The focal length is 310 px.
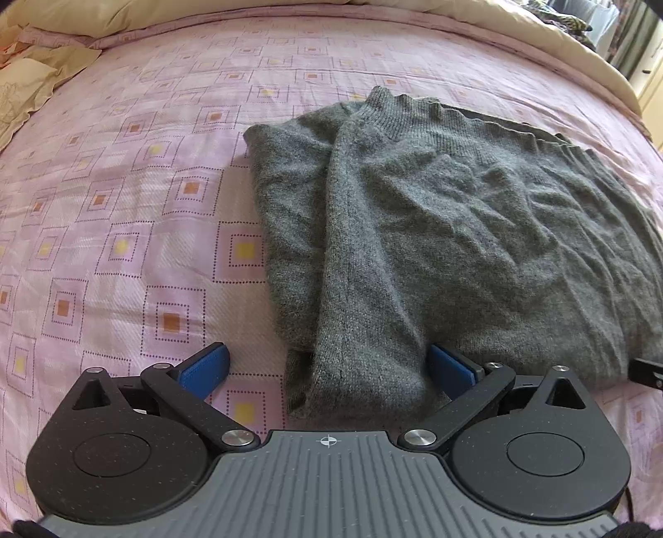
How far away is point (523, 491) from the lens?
37 millimetres

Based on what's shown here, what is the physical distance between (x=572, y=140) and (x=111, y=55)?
73.2 centimetres

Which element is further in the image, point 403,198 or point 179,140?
point 179,140

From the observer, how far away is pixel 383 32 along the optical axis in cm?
36.4

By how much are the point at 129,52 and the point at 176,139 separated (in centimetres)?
35.8

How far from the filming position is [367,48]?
1.050 feet

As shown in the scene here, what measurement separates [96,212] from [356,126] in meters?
0.197

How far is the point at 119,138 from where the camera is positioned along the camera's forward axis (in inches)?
8.31

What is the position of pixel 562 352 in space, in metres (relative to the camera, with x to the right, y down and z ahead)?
(0.132, 0.042, 0.134)

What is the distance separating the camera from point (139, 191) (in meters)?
0.182

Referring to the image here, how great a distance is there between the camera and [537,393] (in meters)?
0.067

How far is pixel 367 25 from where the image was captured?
0.378 meters

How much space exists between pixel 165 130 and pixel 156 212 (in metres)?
0.096

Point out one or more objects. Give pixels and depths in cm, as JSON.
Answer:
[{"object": "grey knitted sweater", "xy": [435, 231], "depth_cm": 16.7}, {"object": "pink patterned bedspread", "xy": [124, 215], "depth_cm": 17.3}]

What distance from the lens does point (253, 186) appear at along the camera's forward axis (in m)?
0.172

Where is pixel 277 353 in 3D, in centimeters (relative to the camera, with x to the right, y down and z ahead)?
(-2.4, 3.6, 14.2)

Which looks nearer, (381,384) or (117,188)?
(381,384)

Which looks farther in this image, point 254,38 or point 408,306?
point 254,38
